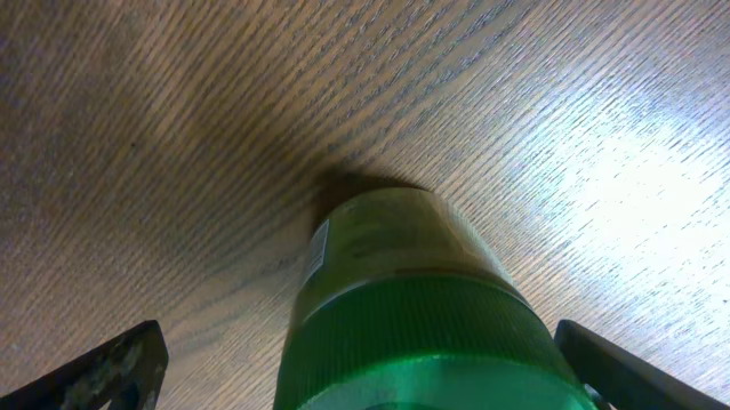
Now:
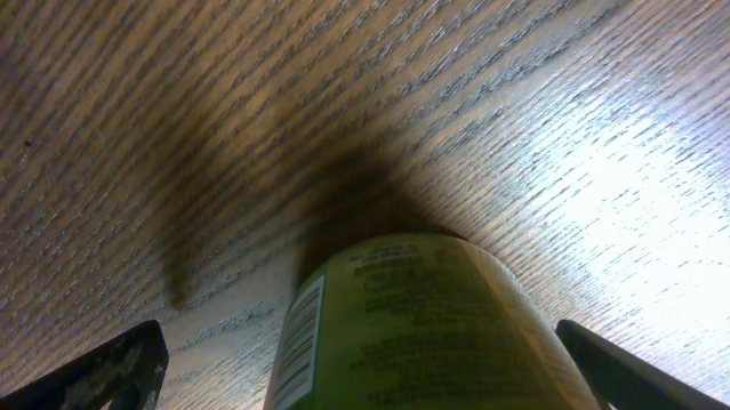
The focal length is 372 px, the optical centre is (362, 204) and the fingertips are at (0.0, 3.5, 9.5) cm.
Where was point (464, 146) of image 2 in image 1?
[420, 127]
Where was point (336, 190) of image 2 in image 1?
[336, 164]
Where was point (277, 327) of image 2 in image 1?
[299, 269]
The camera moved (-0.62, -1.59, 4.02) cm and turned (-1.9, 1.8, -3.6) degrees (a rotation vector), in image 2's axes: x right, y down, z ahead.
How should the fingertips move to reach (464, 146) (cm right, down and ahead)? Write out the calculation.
Match in image 1: (420, 127)
Lens distortion: small
With the camera's turn undone = (420, 127) rotated by (1.9, -1.8, 3.6) degrees = (414, 118)
Parallax in x = 414 - 464 = -50 px
Pixels from centre = 414 - 362 = 52 px
Depth = (focal length · move right - pixels from centre · move ahead) / parallax = (372 · (-0.62) - 52 · 4.02) / (-50) = (-230.64 - 209.04) / (-50) = -439.68 / (-50) = 8.8 cm
Right of the camera = (x - centre x) · depth / focal length = (464 - 362) · 8.8 / 372 = 2.4 cm
Down from the camera = (y - centre y) · depth / focal length = (146 - 204) · 8.8 / 372 = -1.4 cm
From the fingertips = (right, down, depth) - fingertips = (2.4, -1.4, 8.8) - (0.0, 3.5, 9.5) = (2.4, -4.9, -0.7) cm
Between the fingers? no
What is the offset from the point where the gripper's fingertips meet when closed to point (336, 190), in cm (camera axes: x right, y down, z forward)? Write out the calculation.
Match in image 1: (336, 164)
Lens distortion: small
With the camera's turn undone = (336, 164) rotated by (1.9, -1.8, 3.6) degrees = (327, 149)
Parallax in y = 149 - 190 = -41 px
Pixels from centre = 149 - 204 = -55 px
Depth = (focal length · move down - pixels from centre · move ahead) / parallax = (372 · (-1.59) - (-55) · 4.02) / (-41) = (-591.48 - (-221.1)) / (-41) = -370.38 / (-41) = 9.0 cm
Right of the camera = (x - centre x) · depth / focal length = (336 - 362) · 9.0 / 372 = -0.6 cm
Down from the camera = (y - centre y) · depth / focal length = (190 - 204) · 9.0 / 372 = -0.3 cm
From the fingertips = (right, down, depth) - fingertips = (-0.6, -0.3, 9.0) - (0.0, 3.5, 9.5) = (-0.6, -3.8, -0.5) cm
Between the fingers? no
